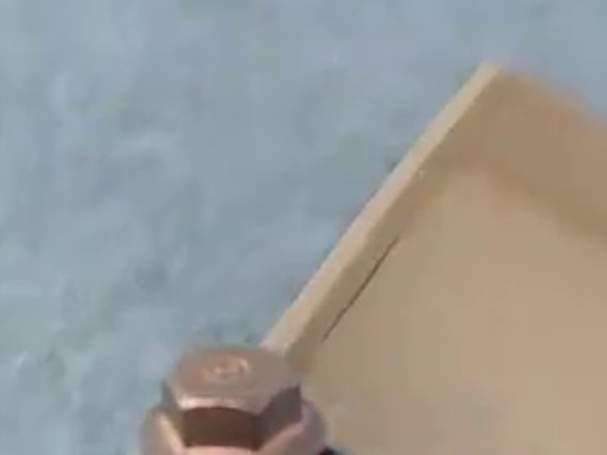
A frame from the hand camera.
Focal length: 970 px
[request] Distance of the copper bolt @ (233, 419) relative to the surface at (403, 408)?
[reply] 18.3 centimeters
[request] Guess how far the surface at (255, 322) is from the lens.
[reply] 29.4 centimeters
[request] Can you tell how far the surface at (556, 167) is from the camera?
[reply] 33.4 centimeters
